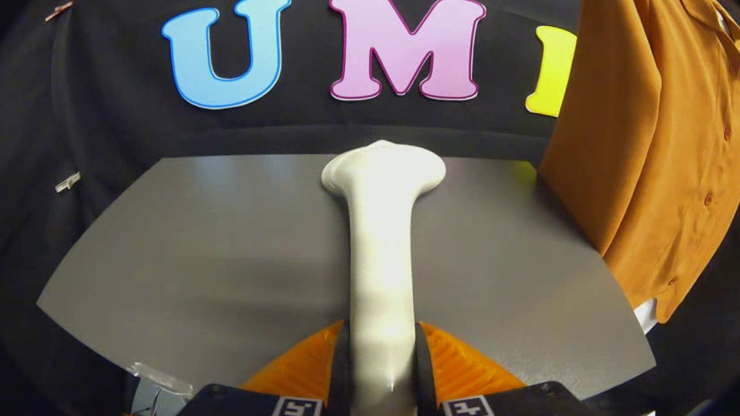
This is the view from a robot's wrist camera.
- From where the camera stands, is point (578, 138) or point (579, 342) closer?
- point (579, 342)
- From where the camera stands, is point (532, 7) or point (327, 185) closer?
- point (327, 185)
- From where the camera stands, is point (400, 4) or point (441, 356) closer?
- point (441, 356)
- depth from camera for point (563, 222)
- 23.4 centimetres
- Calculate the distance from point (441, 356) to point (532, 7).
- 83.3 centimetres
- what is distance between point (563, 222) and point (578, 138)
- 9.4 centimetres
- Estimate the real-world distance between point (327, 185) and point (579, 342).
- 25.6 centimetres
